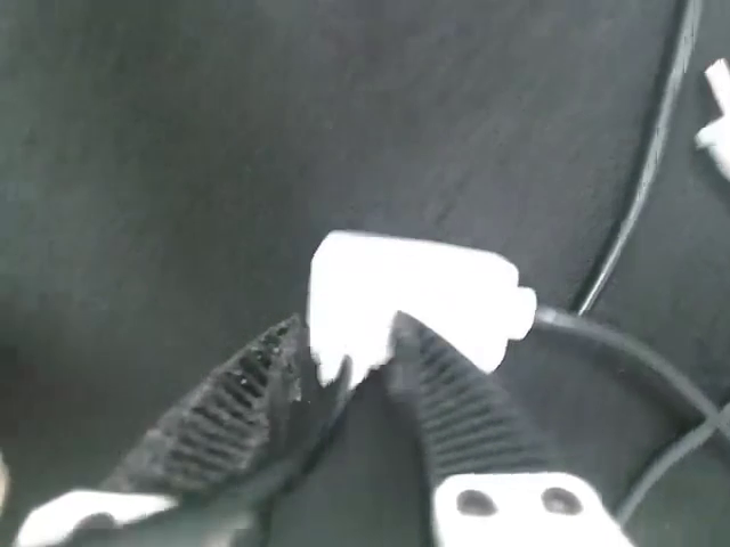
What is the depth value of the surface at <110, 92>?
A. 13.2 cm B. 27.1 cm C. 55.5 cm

A

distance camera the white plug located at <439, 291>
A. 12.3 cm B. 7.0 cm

A

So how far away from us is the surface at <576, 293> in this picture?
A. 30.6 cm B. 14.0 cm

B

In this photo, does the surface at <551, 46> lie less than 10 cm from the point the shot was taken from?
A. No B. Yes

A

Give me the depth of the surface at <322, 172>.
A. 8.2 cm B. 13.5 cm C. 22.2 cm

B

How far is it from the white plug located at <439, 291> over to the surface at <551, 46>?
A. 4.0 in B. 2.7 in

B

